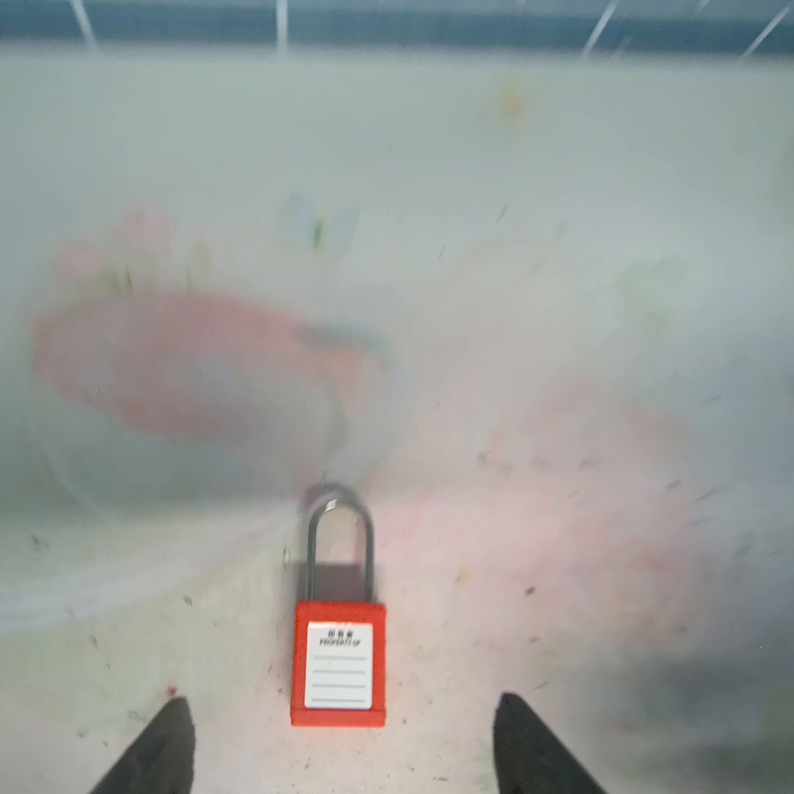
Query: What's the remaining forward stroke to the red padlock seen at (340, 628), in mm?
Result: 81
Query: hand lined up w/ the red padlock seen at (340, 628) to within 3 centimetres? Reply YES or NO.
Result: NO
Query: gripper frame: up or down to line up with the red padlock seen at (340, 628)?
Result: down
